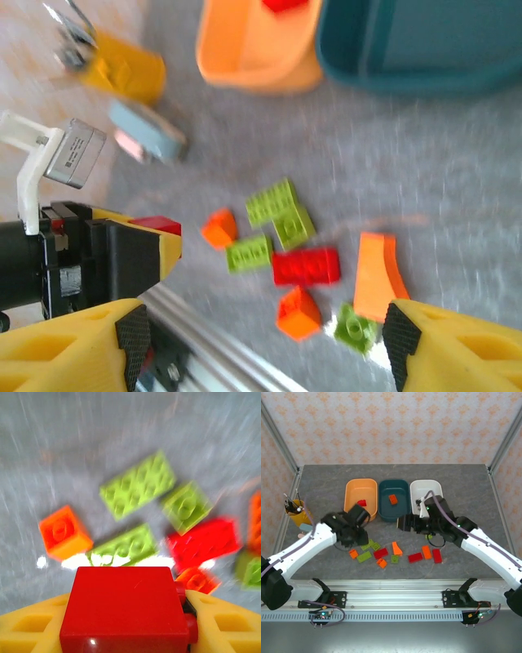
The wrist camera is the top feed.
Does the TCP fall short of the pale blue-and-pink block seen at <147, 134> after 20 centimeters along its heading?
Yes
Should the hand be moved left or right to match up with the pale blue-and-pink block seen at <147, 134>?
Left
